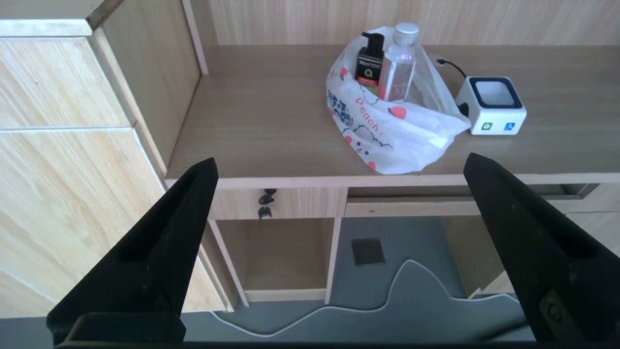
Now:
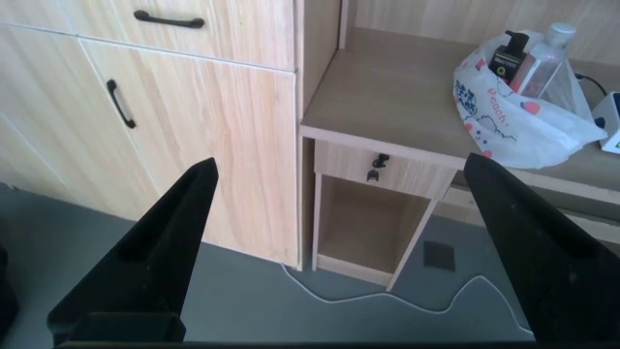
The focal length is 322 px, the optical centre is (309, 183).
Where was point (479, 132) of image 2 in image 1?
[359, 143]
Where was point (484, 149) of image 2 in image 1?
[368, 161]
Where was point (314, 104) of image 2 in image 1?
[179, 148]
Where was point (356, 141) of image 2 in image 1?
[234, 182]
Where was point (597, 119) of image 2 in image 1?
[461, 106]
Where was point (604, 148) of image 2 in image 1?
[473, 133]
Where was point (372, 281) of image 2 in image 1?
[309, 299]
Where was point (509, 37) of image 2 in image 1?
[366, 39]
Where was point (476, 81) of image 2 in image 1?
[343, 92]
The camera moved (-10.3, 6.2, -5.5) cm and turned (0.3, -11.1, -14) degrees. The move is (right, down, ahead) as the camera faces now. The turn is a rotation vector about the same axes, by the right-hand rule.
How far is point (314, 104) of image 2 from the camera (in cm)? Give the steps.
In image 1: (179, 148)
Lens distortion: small
Without the rotation = (179, 148) rotated by (-0.3, 11.1, 14) degrees = (258, 130)
Disparity in x = 258 - 314 = -56 px
Pixels from centre = 258 - 309 = -51 px
Depth = (focal length * move right - pixels from centre * move ahead) / disparity = (322 * (-10.3) - (-51) * (-5.5)) / (-56) = (-3316.6 - 280.5) / (-56) = -3597.1 / (-56) = 64.2 cm
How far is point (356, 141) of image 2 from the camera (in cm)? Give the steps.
In image 1: (234, 182)
Lens distortion: small
Without the rotation = (234, 182) rotated by (-0.3, 11.1, 14) degrees = (299, 174)
Disparity in x = 299 - 356 = -57 px
Pixels from centre = 299 - 309 = -10 px
Depth = (focal length * move right - pixels from centre * move ahead) / disparity = (322 * (-10.3) - (-10) * (-5.5)) / (-57) = (-3316.6 - 55) / (-57) = -3371.6 / (-57) = 59.2 cm
